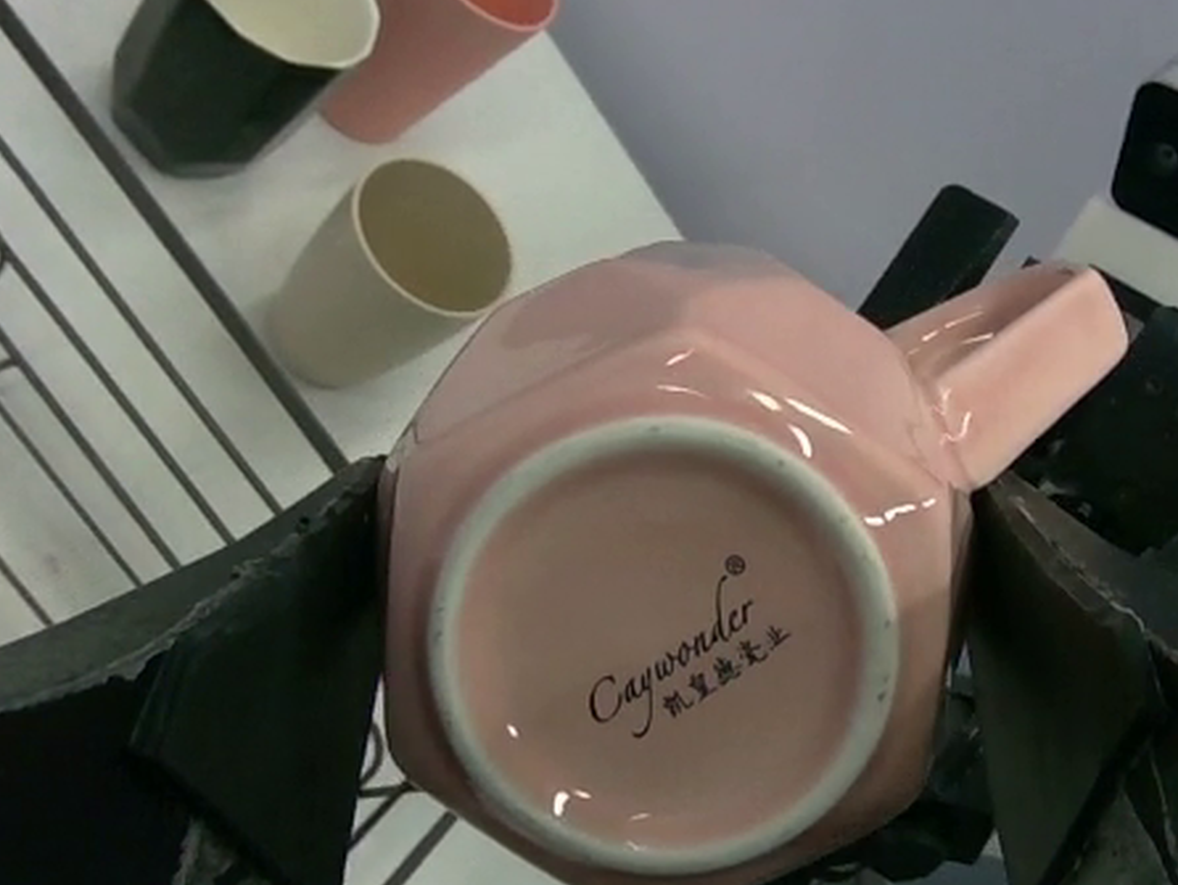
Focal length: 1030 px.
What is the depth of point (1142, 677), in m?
0.083
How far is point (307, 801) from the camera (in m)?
0.114
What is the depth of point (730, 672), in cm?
10.5
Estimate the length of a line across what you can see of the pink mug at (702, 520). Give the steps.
Physical size ≈ 7.2 cm
Opposite edges: (542, 865), (812, 285)
Size in the image = √((812 − 542)² + (865 − 285)²) = 640 px
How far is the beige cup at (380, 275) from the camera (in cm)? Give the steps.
Physical size ≈ 6.9 cm
Opposite edges: (336, 209), (428, 347)
Size in the image = √((428 − 336)² + (347 − 209)²) = 166 px
Distance from the camera = focal length × physical size ÷ size in the image = 1030 × 6.9 ÷ 166 = 42.8 cm
